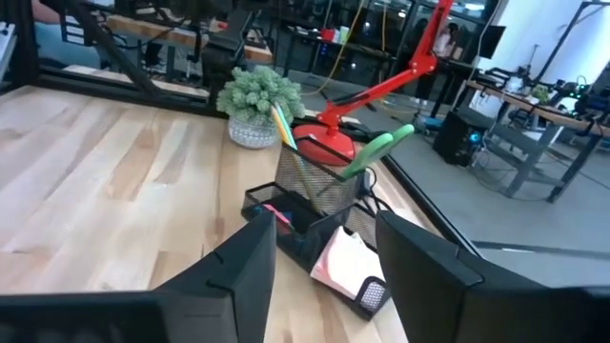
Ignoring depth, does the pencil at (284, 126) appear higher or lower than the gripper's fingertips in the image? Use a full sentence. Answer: The pencil at (284, 126) is higher in the image.
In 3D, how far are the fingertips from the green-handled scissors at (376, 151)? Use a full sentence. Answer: The gap from the gripper tips to the green-handled scissors at (376, 151) is around 228 mm.
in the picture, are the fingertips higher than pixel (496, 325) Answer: Yes.
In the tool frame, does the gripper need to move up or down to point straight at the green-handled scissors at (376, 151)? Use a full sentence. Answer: In the gripper's frame, the vertical direction toward the green-handled scissors at (376, 151) is down.
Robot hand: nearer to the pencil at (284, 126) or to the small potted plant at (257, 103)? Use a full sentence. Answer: Considering the pencil at (284, 126) and the small potted plant at (257, 103), the one nearest the gripper tips turns out to be the pencil.
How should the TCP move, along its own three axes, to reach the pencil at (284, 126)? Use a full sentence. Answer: The hand-frame displacement from the fingertips to the pencil at (284, 126) is 35 mm to the left, 32 mm down and 293 mm forward.
